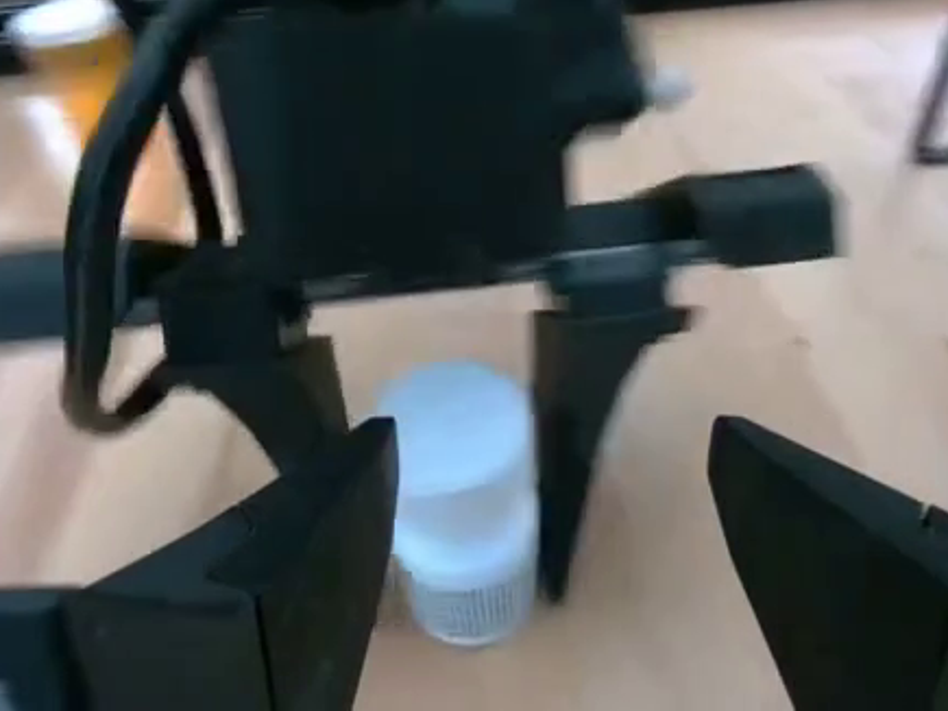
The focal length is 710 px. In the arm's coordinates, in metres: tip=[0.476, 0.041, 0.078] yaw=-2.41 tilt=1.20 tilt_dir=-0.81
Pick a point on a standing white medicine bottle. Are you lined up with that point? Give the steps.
Standing white medicine bottle: at (456, 498)
Where the gripper would land if lowered straight down: (559, 676)
Gap right in the image ≈ -0.018 m
Gap up in the image ≈ 0.010 m
Image right, in the arm's axes = (cos(yaw), sin(yaw)) = (cos(-2.41), sin(-2.41)) = (-0.744, -0.668)
Image up, in the arm's axes = (-sin(yaw), cos(yaw)) = (0.668, -0.744)
Move = gap right · image right + gap up · image up = -0.018 · (-0.744, -0.668) + 0.010 · (0.668, -0.744) = (0.020, 0.005) m
Goal = tip + move = (0.476, 0.041) + (0.020, 0.005) = (0.496, 0.046) m
Length of the move = √(0.020² + 0.005²) = 0.021 m
Lined up (within 0.02 m)? 0.021 ≥ 0.02, so no
